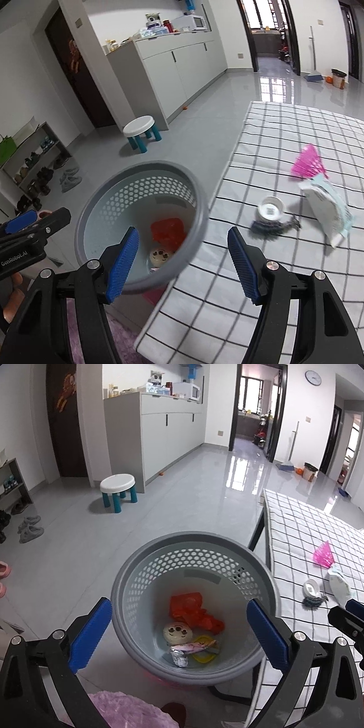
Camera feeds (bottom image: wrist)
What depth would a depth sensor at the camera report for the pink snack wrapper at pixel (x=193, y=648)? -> 0.362 m
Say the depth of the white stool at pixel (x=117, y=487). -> 1.025 m
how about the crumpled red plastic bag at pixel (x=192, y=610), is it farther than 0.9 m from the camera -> no
